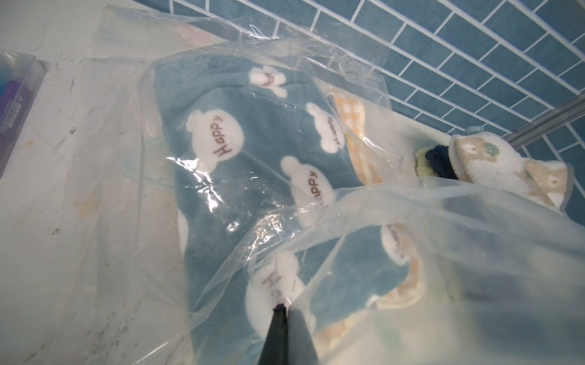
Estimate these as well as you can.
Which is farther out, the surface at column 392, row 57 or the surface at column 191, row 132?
the surface at column 392, row 57

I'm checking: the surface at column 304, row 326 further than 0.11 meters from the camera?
no

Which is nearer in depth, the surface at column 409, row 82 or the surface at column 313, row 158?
the surface at column 313, row 158

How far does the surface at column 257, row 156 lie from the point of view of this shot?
approx. 0.200 meters

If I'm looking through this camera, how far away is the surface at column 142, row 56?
approx. 0.283 meters

